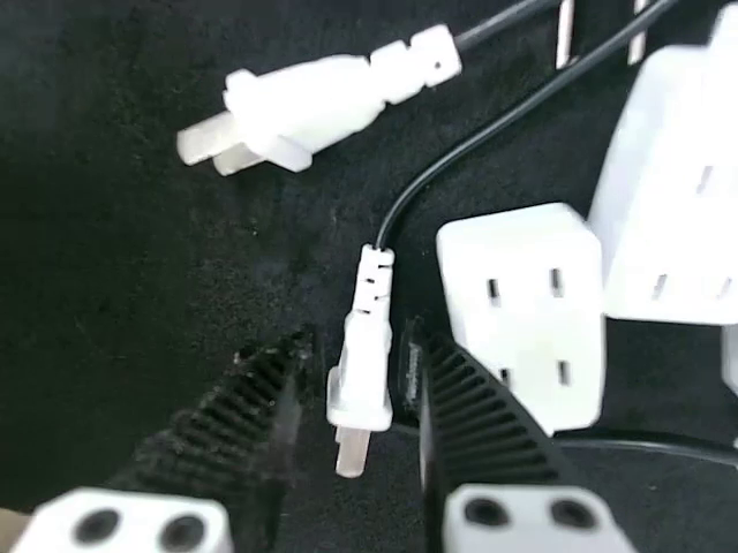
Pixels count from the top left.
Could you figure out which of the spot at (390, 519) and the small white two-prong plug at (361, 371) is farther away?
Answer: Between the spot at (390, 519) and the small white two-prong plug at (361, 371), the greater distance from the camera belongs to the spot at (390, 519).
the spot at (569, 194) further from lens than the spot at (63, 320)
Answer: no
Does the spot at (692, 320) lie beyond 3 inches of the camera?
Answer: yes
What's the difference between how far the spot at (251, 221) is and how far the spot at (132, 502) is from the camera?
Answer: Compared with the spot at (132, 502), the spot at (251, 221) is farther from the lens by 1.7 inches.
Distance of the spot at (396, 196) from the lens?
Answer: The distance from the camera to the spot at (396, 196) is 4.5 inches.
What is the direct line distance between the small white two-prong plug at (361, 371) and the spot at (692, 320)?
Answer: The 3D distance between the small white two-prong plug at (361, 371) and the spot at (692, 320) comes to 2.6 inches.
Taking depth into account, what's the distance between the spot at (132, 502) and the spot at (569, 194)?
Answer: The spot at (132, 502) and the spot at (569, 194) sit about 3.9 inches from each other.
Determine the distance from the spot at (390, 519) to the spot at (63, 320).
Answer: The distance from the spot at (390, 519) to the spot at (63, 320) is 4.2 inches.
